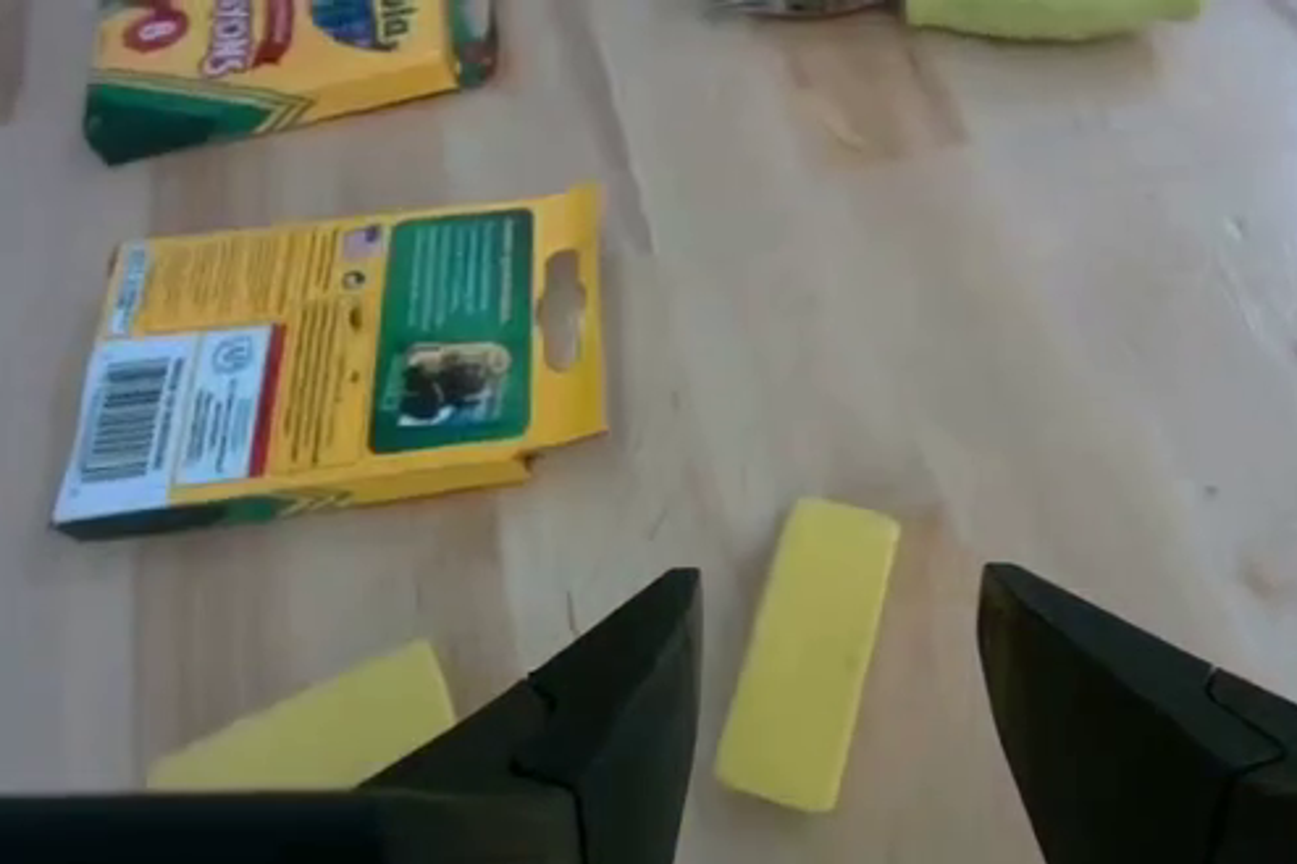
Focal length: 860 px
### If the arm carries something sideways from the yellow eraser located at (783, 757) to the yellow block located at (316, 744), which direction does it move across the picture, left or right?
left

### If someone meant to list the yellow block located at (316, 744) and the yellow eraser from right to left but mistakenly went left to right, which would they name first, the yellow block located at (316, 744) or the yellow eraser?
the yellow block

